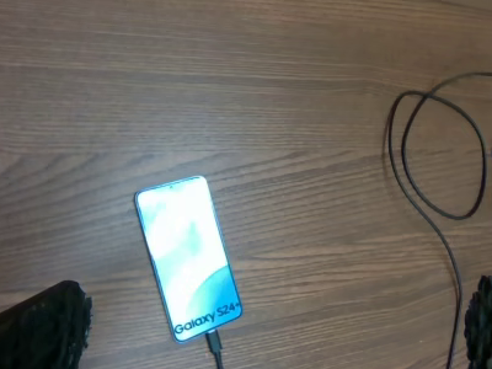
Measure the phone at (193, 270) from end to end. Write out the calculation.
True span: about 15.7 cm
Endpoints: (168, 183), (210, 329)
Span in the image = sqrt((210 - 168)^2 + (329 - 183)^2) = 152 px
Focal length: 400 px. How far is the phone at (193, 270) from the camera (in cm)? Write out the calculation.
Distance = focal length * true span / span in the image = 400 * 15.7 / 152 = 41.3 cm
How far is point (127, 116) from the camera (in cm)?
42.2
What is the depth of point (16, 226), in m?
0.362
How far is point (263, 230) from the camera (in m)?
0.464
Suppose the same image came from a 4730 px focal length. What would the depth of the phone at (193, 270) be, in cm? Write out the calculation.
Distance = focal length * true span / span in the image = 4730 * 15.7 / 152 = 488.6 cm
